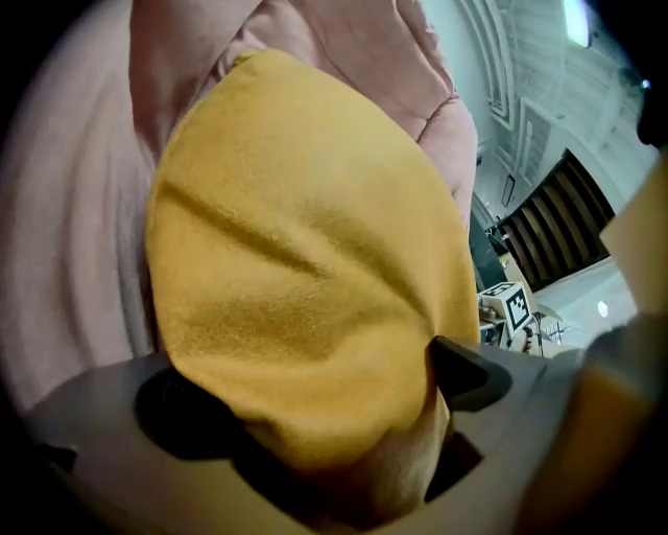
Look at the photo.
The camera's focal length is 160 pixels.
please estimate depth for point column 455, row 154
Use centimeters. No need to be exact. 26 centimeters
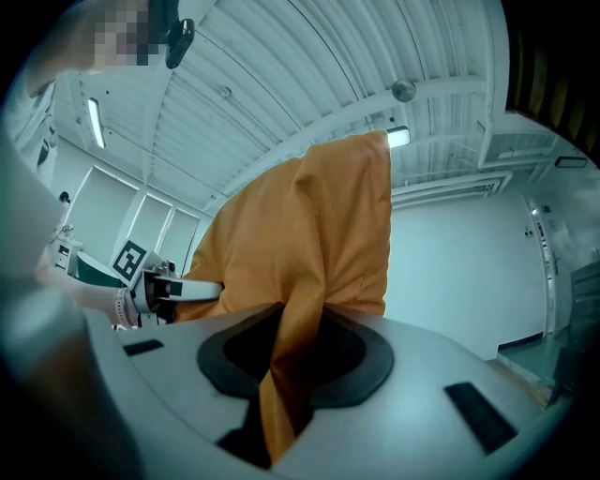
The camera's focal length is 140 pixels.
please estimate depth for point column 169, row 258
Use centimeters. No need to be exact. 285 centimeters
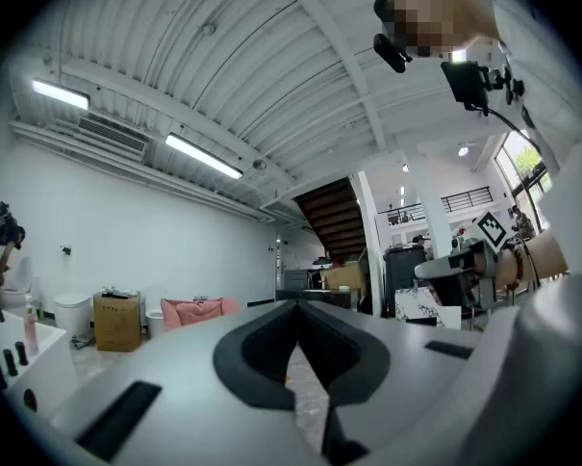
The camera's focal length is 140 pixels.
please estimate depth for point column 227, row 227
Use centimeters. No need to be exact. 323 centimeters
